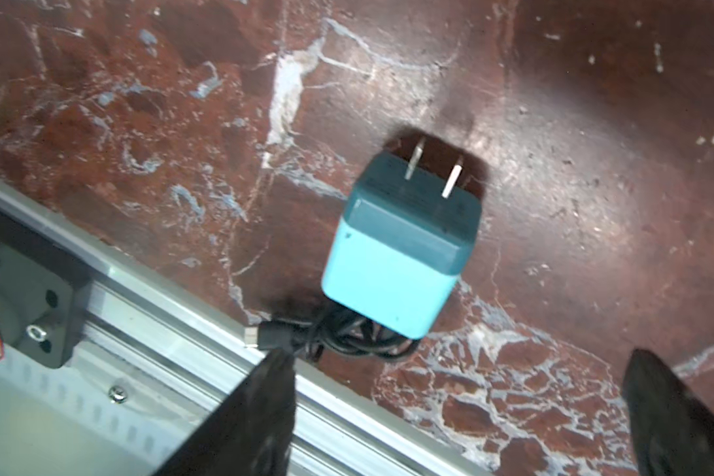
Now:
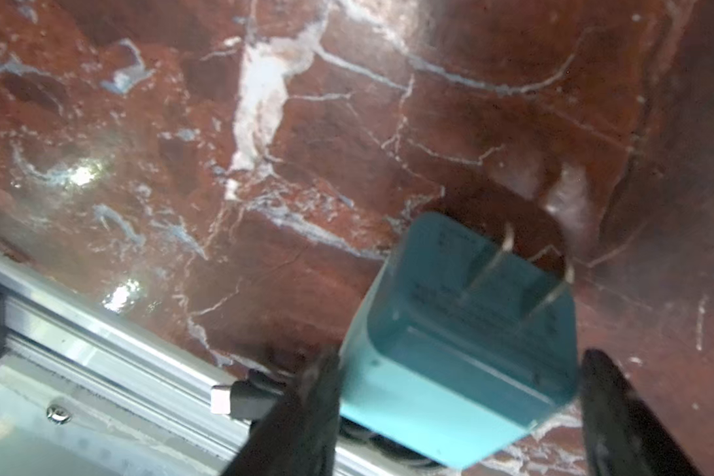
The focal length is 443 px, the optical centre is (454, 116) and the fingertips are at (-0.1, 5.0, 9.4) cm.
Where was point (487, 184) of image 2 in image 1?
[424, 132]
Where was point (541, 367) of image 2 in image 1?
[448, 225]
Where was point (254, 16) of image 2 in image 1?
[284, 38]
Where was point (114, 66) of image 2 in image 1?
[198, 79]
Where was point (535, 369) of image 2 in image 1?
[443, 226]
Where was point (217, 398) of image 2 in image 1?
[250, 335]
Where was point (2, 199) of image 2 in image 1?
[108, 190]
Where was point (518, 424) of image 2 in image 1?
[440, 271]
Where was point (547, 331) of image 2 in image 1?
[457, 212]
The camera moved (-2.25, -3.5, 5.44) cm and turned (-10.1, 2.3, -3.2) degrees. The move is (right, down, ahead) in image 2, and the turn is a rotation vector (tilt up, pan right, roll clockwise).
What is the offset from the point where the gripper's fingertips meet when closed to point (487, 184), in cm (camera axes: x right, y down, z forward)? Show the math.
Match in image 1: (424, 132)
Lens distortion: small
Without the rotation = (424, 132) rotated by (10.1, -2.3, 3.2) degrees = (407, 51)
Shift in y = 51 - 184 = -133 px
Pixels from centre = 51 - 116 = -65 px
Depth = (focal length * move down - pixels from centre * move ahead) / shift = (443 * (-3.5) - (-65) * 5.44) / (-133) = (-1550.5 - (-353.6)) / (-133) = -1196.9 / (-133) = 9.0 cm
Right of the camera = (x - centre x) * depth / focal length = (487 - 454) * 9.0 / 443 = 0.7 cm
Down from the camera = (y - centre y) * depth / focal length = (184 - 116) * 9.0 / 443 = 1.4 cm
Offset = (right, down, depth) - fingertips = (0.7, 1.4, 9.0) - (-0.1, 5.0, 9.4) = (0.8, -3.6, -0.4) cm
Between the fingers? no
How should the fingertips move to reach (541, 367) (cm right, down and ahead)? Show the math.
Match in image 1: (448, 225)
Lens distortion: small
Without the rotation = (448, 225) rotated by (10.1, -2.3, 3.2) degrees = (427, 144)
Shift in y = 144 - 367 = -223 px
Pixels from centre = 144 - 116 = 28 px
Depth = (focal length * move down - pixels from centre * move ahead) / shift = (443 * (-3.5) - 28 * 5.44) / (-223) = (-1550.5 - 152.32) / (-223) = -1702.82 / (-223) = 7.6 cm
Right of the camera ≈ 1.5 cm
Down from the camera ≈ 4.0 cm
Offset = (right, down, depth) - fingertips = (1.5, 4.0, 7.6) - (-0.1, 5.0, 9.4) = (1.6, -1.0, -1.8) cm
Between the fingers? maybe
